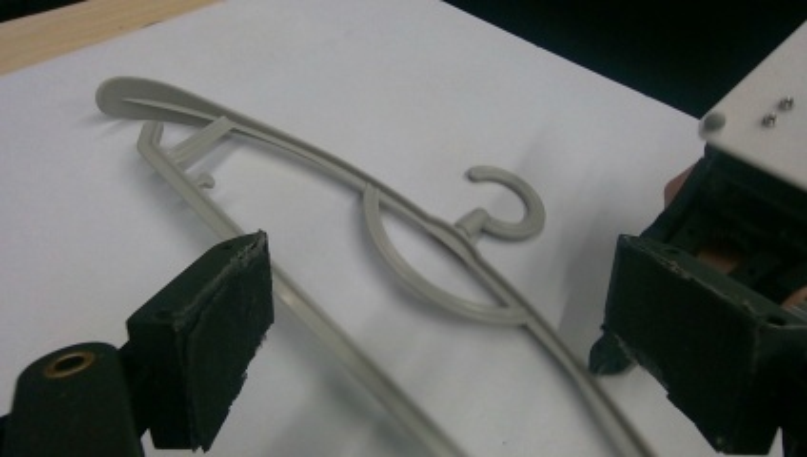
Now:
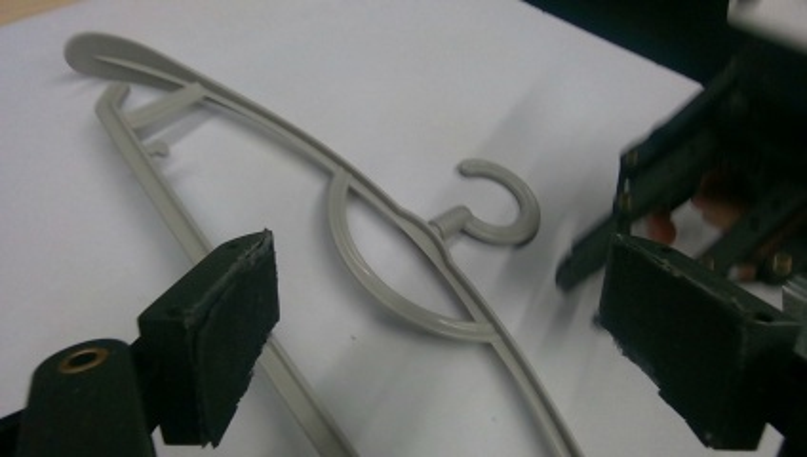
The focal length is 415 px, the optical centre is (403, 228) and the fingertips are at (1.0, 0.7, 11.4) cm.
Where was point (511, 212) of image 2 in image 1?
[519, 210]
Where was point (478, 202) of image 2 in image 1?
[492, 203]
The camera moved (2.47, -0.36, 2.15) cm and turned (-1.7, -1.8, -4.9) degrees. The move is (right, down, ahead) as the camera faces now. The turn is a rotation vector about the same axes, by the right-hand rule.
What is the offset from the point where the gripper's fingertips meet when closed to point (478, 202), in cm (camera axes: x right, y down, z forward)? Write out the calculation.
In image 1: (492, 203)
Lens distortion: small
With the camera's turn undone = (492, 203) rotated by (1.7, 1.8, 4.9) degrees = (508, 199)
Disparity in x = 508 − 478 = 30 px
Pixels from centre = 508 − 403 = 105 px
Depth = (focal length × move right − pixels from centre × move ahead) ÷ disparity = (415 × 2.47 − 105 × 2.15) ÷ 30 = (1025.05 − 225.75) ÷ 30 = 799.3 ÷ 30 = 26.6 cm
Right of the camera = (x − centre x) × depth ÷ focal length = (478 − 403) × 26.6 ÷ 415 = 4.8 cm
Down from the camera = (y − centre y) × depth ÷ focal length = (202 − 228) × 26.6 ÷ 415 = -1.7 cm
Offset = (right, down, depth) − fingertips = (4.8, -1.7, 26.6) − (1.0, 0.7, 11.4) = (3.8, -2.4, 15.2) cm
Between the fingers? no
